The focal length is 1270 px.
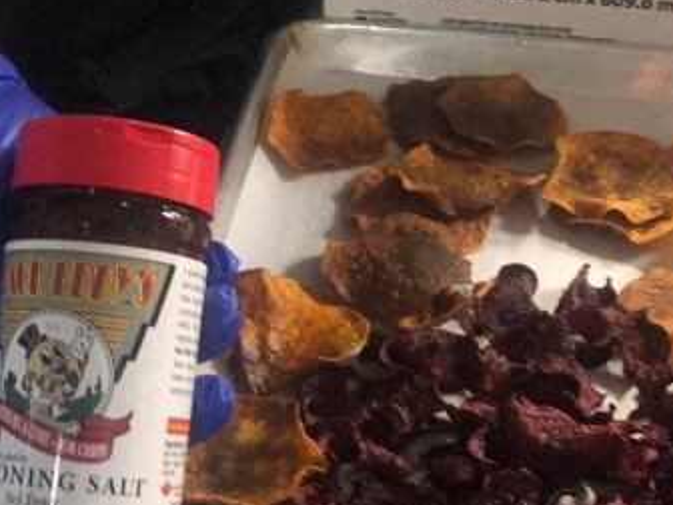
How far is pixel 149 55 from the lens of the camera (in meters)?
0.83

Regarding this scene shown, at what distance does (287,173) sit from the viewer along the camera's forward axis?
89 centimetres

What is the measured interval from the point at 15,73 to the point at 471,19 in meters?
0.37

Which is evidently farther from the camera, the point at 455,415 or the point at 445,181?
the point at 445,181

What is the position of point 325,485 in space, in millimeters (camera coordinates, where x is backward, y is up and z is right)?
(-686, -126, -6)

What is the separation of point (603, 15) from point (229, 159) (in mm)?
276

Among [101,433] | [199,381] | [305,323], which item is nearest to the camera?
[101,433]

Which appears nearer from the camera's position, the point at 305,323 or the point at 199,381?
the point at 199,381

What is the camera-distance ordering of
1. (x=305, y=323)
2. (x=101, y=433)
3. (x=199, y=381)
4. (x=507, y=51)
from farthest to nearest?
(x=507, y=51)
(x=305, y=323)
(x=199, y=381)
(x=101, y=433)

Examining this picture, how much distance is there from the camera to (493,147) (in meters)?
0.90

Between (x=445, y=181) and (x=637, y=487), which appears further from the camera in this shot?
(x=445, y=181)

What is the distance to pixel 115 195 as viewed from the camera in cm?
53

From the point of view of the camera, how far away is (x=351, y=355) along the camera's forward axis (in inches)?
30.4

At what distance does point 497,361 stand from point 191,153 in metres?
0.28

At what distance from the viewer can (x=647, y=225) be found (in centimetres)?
86

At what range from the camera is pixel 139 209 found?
0.53 metres

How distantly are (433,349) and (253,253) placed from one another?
150 millimetres

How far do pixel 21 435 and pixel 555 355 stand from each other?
0.36 m

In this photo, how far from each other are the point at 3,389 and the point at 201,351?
6.4 inches

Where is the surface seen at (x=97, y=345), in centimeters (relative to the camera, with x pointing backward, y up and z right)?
(-52, -4, -10)

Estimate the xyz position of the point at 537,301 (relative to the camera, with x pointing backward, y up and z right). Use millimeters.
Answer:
(-830, -32, 126)

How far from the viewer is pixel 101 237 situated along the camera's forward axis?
529 mm

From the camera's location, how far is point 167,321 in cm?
53
